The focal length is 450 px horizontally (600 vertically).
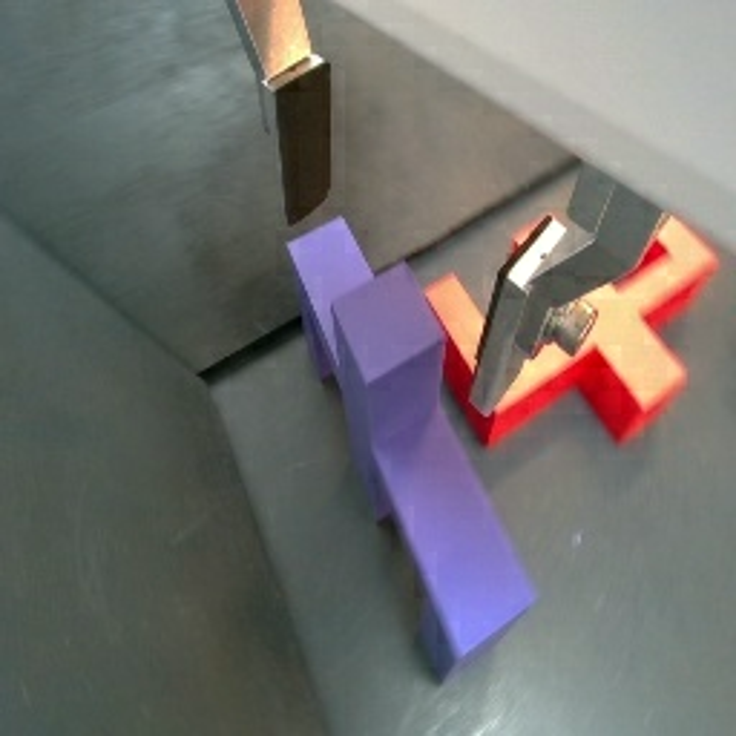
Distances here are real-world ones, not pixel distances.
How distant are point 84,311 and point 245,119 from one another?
0.117 meters

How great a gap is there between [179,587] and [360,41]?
0.245m

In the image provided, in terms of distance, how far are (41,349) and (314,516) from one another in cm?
13.7

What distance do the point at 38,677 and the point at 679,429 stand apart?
296mm

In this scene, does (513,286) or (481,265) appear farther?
(481,265)

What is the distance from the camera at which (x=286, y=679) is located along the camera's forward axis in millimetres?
186

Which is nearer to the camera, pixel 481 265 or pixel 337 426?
pixel 337 426

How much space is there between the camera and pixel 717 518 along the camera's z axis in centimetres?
22.3

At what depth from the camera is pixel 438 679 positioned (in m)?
0.198

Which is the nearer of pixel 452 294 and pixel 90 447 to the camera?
pixel 90 447

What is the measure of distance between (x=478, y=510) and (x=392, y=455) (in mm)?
35

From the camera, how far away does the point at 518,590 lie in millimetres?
149

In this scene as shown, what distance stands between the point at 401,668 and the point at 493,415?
0.325 feet

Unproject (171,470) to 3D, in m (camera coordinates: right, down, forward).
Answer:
(-0.086, 0.034, 0.206)

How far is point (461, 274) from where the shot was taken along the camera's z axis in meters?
0.298

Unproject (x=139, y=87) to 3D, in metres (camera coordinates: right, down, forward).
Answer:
(-0.117, -0.114, 0.238)

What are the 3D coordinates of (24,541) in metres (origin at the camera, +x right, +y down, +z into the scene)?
(-0.111, 0.042, 0.147)

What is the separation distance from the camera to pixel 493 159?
307mm

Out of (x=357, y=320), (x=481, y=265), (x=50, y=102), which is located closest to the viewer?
(x=357, y=320)

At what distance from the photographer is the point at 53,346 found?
0.199 m

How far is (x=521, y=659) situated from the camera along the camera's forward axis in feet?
0.657

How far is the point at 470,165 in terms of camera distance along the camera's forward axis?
30.3 cm

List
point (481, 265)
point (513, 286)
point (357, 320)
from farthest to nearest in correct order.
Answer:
point (481, 265) > point (357, 320) > point (513, 286)
